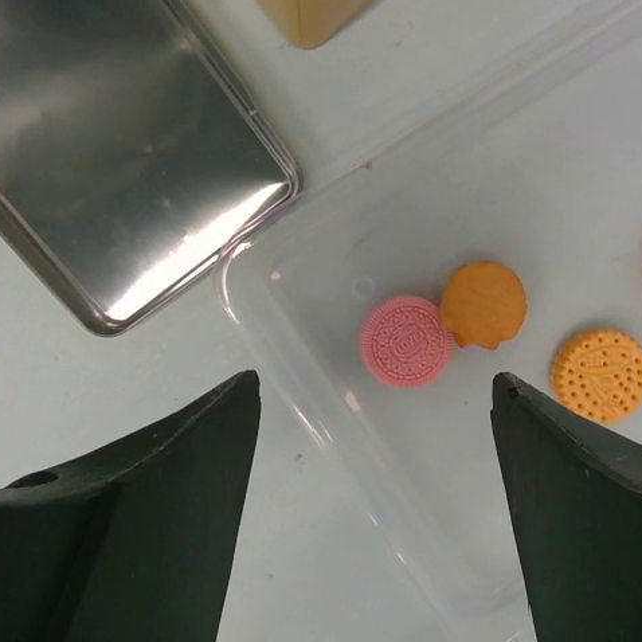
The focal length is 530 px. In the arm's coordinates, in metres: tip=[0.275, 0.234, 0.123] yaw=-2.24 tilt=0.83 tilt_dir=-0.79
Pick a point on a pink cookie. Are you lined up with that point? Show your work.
Pink cookie: pixel (406, 345)
Spot straight below the gripper: (350, 343)
Gap right in the picture ~ 0.026 m
Gap up in the picture ~ -0.001 m
Picture right, in the arm's axes = (cos(yaw), sin(yaw)) = (cos(-2.24), sin(-2.24)) = (-0.620, -0.784)
Picture up, in the arm's axes = (-sin(yaw), cos(yaw)) = (0.784, -0.620)
Move = gap right * picture right + gap up * picture up = 0.026 * (-0.620, -0.784) + (-0.001) * (0.784, -0.620) = (-0.017, -0.020) m
New position = tip + move = (0.275, 0.234) + (-0.017, -0.020) = (0.258, 0.214) m
Length of the move = sqrt((-0.017)**2 + (-0.020)**2) = 0.026 m
Lined up (within 0.02 m)? 0.026 >= 0.02, so no
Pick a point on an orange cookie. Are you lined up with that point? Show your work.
Orange cookie: pixel (601, 372)
Spot straight below the gripper: (350, 343)
Gap right in the picture ~ 0.123 m
Gap up in the picture ~ -0.016 m
Picture right, in the arm's axes = (cos(yaw), sin(yaw)) = (cos(-2.24), sin(-2.24)) = (-0.620, -0.784)
Picture up, in the arm's axes = (-sin(yaw), cos(yaw)) = (0.784, -0.620)
Move = gap right * picture right + gap up * picture up = 0.123 * (-0.620, -0.784) + (-0.016) * (0.784, -0.620) = (-0.089, -0.087) m
New position = tip + move = (0.275, 0.234) + (-0.089, -0.087) = (0.186, 0.147) m
Length of the move = sqrt((-0.089)**2 + (-0.087)**2) = 0.124 m
Lined up (within 0.02 m)? 0.124 >= 0.02, so no
